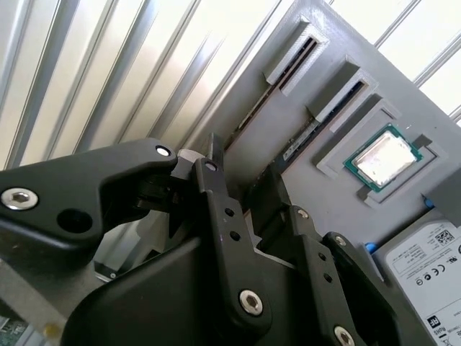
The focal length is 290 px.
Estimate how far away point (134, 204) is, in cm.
10.2
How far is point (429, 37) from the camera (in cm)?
16.7
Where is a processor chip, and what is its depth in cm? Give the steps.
Pixel: (386, 155)
Edges: (360, 179), (405, 140)
Apparent span = sqrt((405 - 360)**2 + (179 - 140)**2) = 60 px
Physical span ~ 3.7 cm
Distance from the camera = focal length * physical span / apparent span = 290 * 3.7 / 60 = 17.9 cm
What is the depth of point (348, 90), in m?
0.156
